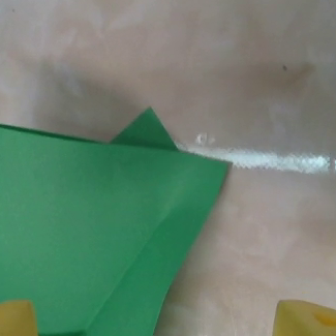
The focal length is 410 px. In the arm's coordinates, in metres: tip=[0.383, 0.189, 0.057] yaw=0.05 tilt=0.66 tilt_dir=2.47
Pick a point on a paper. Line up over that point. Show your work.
Paper: at (75, 233)
Where the gripper would land: (225, 268)
Error right in the image: about -0.060 m
Error up in the image: about 0.006 m
Image right, in the arm's axes = (cos(yaw), sin(yaw)) = (cos(0.05), sin(0.05)) = (0.999, 0.050)
Image up, in the arm's axes = (-sin(yaw), cos(yaw)) = (-0.050, 0.999)
Move = error right * image right + error up * image up = -0.060 * (0.999, 0.050) + 0.006 * (-0.050, 0.999) = (-0.060, 0.003) m
Goal = tip + move = (0.383, 0.189) + (-0.060, 0.003) = (0.323, 0.192) m
Distance to move = sqrt((-0.060)^2 + 0.003^2) = 0.060 m
Lined up before the move (within 0.02 m)? 0.060 >= 0.02, so no
